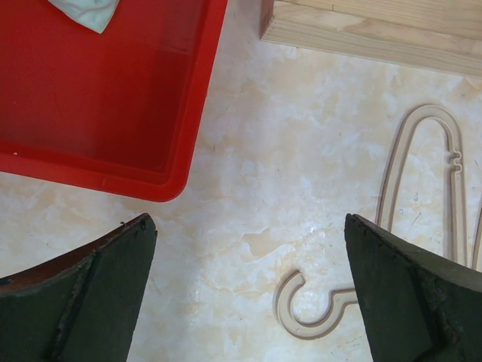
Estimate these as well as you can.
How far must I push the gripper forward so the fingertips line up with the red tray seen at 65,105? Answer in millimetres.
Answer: Along the tool axis, the red tray seen at 65,105 sits beyond the tool tip by 166 millimetres.
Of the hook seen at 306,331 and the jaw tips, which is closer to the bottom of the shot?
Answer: The hook seen at 306,331 is closer to the bottom edge than the jaw tips.
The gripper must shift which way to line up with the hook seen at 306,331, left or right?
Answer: From the hand's current position, the hook seen at 306,331 is to the right.
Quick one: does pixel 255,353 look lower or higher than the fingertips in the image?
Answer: In the image, pixel 255,353 appears lower than the fingertips.
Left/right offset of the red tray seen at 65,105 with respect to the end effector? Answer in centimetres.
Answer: Measured left/right from the fingertips, the red tray seen at 65,105 sits 17.2 centimetres to the left.
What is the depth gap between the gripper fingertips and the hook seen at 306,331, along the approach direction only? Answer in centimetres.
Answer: To be level with the hook seen at 306,331, the gripper must still advance 2.1 centimetres.
